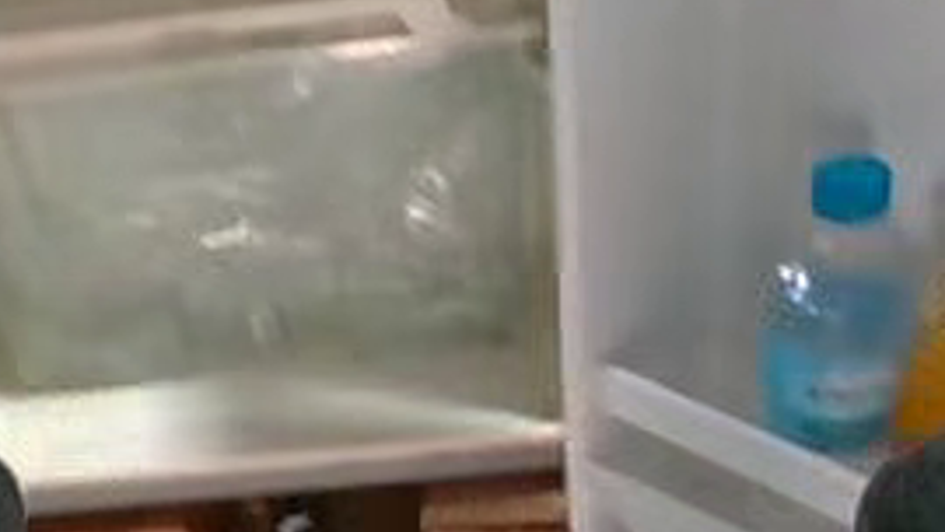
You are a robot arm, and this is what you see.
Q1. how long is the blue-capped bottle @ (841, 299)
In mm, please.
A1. approx. 123 millimeters

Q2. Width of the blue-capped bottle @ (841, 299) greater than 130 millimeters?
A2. no

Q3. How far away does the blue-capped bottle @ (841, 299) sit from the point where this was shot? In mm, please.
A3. approx. 564 millimeters

